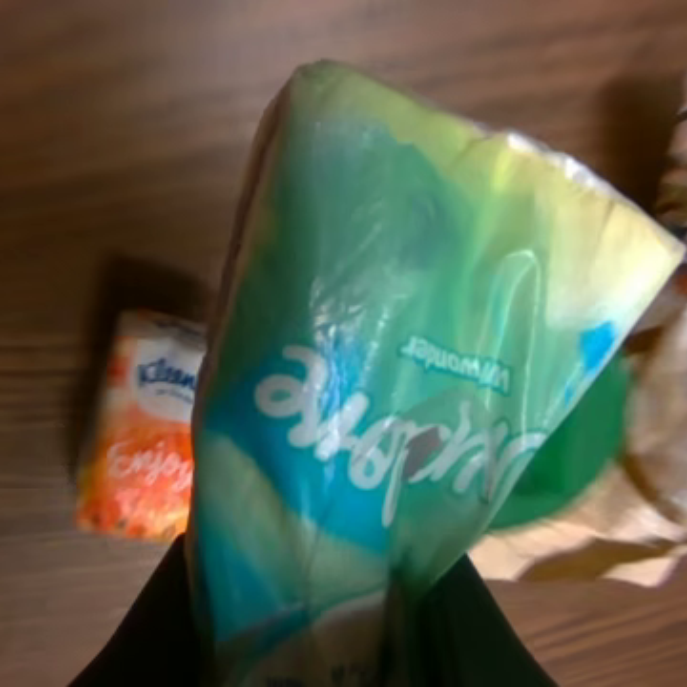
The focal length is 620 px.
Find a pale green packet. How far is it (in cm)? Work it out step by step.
Location: (449, 268)
Endpoints: (195, 603), (510, 131)
Size in the image = sqrt((510 - 195)**2 + (603 - 131)**2) = 567 px
Real size ~ 6.2 cm
Depth = focal length * real size / size in the image = 620 * 6.2 / 567 = 6.8 cm
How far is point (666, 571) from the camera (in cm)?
31.9
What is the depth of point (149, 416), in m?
0.207
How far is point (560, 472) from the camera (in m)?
0.177
